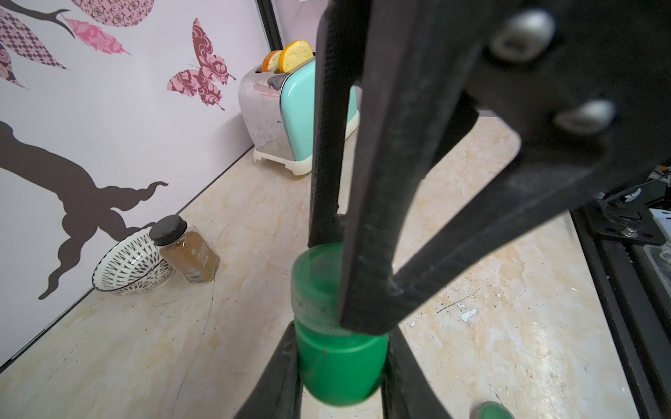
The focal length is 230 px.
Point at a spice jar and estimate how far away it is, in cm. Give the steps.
Pixel: (185, 249)
Edge pixels: (158, 221), (214, 277)
Span in pixels = √((214 − 158)² + (277 − 221)²) = 79 px
True span ≈ 11.1 cm
Distance = focal length × true span ÷ span in pixels = 230 × 11.1 ÷ 79 = 32.3 cm
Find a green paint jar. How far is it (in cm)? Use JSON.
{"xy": [341, 357], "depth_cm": 6.9}
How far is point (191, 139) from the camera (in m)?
0.570
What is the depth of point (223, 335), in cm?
31.1
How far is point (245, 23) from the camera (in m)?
0.666
